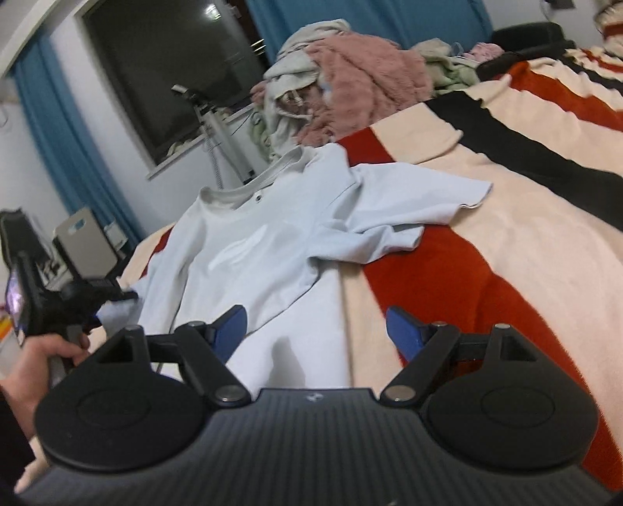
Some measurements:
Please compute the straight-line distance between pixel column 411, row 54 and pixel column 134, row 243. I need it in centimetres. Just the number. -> 188.6
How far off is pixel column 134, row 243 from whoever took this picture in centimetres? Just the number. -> 163.6
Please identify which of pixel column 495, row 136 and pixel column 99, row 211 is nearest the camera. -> pixel column 495, row 136
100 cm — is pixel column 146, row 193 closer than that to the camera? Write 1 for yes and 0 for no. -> 0
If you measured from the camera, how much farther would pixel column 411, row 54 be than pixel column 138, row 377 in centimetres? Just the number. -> 88.2
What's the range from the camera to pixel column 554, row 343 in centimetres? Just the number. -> 10.6
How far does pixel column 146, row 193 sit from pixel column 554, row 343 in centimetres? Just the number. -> 199.6
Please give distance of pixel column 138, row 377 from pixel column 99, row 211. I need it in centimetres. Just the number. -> 202.6
